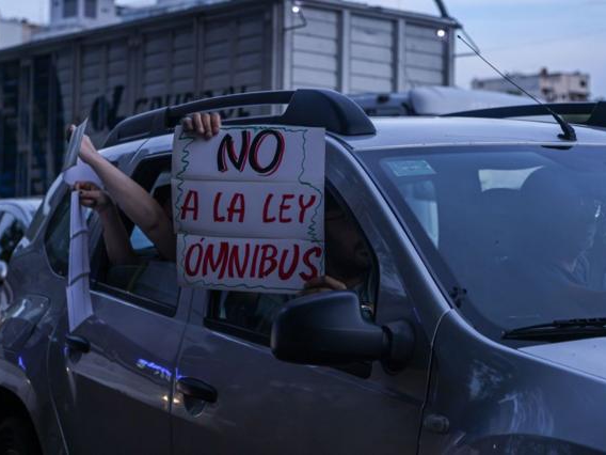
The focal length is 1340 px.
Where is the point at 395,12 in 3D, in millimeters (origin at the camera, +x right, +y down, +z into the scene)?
(1174, -2735, 17086)

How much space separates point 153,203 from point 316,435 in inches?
55.2

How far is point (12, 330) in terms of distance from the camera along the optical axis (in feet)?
17.3

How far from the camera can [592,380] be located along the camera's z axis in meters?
2.81

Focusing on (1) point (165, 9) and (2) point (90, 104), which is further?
(1) point (165, 9)

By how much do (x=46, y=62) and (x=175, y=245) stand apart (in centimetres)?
1713

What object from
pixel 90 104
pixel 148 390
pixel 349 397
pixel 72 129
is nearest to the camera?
pixel 349 397

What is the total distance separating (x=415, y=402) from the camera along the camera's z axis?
3.10 metres

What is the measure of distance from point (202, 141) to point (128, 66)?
602 inches

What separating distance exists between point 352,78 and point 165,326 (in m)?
12.8

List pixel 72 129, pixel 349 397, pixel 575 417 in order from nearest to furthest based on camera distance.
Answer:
1. pixel 575 417
2. pixel 349 397
3. pixel 72 129

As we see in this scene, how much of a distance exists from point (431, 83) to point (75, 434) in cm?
1346

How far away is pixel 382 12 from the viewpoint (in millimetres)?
16868

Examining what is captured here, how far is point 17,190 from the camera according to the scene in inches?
844

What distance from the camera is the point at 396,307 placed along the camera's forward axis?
10.7 ft

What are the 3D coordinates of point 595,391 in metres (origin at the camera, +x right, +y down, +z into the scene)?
(0.61, 0.34, 2.79)

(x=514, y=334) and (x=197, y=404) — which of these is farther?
(x=197, y=404)

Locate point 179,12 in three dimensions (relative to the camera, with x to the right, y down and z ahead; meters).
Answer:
(-1.62, -2.83, 17.70)

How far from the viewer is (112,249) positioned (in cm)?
483

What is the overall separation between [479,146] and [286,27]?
12325 mm

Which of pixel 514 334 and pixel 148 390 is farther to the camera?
pixel 148 390

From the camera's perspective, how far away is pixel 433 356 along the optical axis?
3.10 meters

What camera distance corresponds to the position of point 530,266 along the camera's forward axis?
11.1ft
